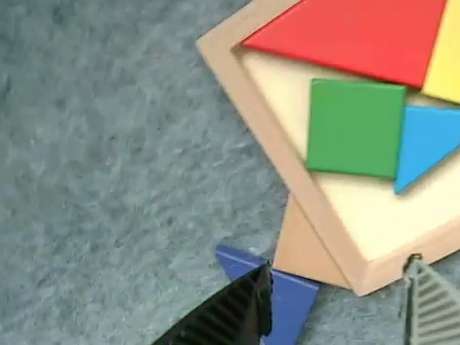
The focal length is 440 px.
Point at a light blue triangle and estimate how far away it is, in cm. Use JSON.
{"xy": [435, 131], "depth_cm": 16.3}
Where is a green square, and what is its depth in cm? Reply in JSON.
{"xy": [355, 116], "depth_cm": 16.4}
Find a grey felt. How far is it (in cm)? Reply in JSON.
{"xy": [124, 164], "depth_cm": 18.8}
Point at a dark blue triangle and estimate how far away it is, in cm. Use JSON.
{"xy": [294, 293], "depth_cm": 18.6}
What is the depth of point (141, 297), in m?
0.204
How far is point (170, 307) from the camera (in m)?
0.204
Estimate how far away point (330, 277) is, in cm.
18.3
